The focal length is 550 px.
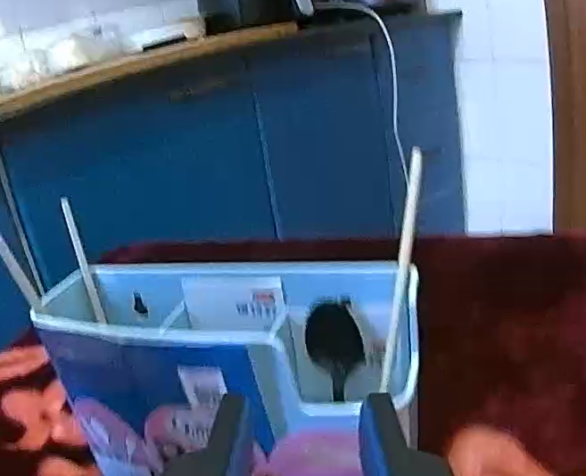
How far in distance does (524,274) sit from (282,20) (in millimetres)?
972

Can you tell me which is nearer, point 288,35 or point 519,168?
point 288,35

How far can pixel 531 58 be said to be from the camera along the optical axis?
132.5 cm

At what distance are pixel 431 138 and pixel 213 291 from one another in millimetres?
1261

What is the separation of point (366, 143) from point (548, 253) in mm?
817

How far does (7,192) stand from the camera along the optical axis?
0.684 metres

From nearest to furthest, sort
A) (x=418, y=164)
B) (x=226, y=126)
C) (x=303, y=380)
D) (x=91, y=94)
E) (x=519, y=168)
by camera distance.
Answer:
1. (x=418, y=164)
2. (x=303, y=380)
3. (x=91, y=94)
4. (x=226, y=126)
5. (x=519, y=168)

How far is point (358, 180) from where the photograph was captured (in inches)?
48.81

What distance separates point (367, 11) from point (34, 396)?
1.086 m

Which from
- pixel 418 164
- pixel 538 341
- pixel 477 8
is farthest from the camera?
pixel 477 8

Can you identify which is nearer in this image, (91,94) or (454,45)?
(91,94)

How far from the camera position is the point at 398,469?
9.0 centimetres

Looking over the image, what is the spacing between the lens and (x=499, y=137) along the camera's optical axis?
1.491 m

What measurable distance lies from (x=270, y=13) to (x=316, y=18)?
0.105 metres

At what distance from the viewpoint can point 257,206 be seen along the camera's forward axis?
1029mm

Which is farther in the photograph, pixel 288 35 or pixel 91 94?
pixel 288 35

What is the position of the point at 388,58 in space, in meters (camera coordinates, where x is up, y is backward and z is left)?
(0.430, -1.244, -0.225)

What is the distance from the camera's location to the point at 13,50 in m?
1.089

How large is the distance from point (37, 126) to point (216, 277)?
0.550 metres

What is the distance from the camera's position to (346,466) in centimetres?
23.0

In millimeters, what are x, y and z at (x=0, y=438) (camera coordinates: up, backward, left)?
(-155, -367, 233)

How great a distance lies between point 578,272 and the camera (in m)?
0.417

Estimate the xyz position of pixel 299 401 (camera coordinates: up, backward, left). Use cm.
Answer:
(-6.8, -22.0, -0.2)
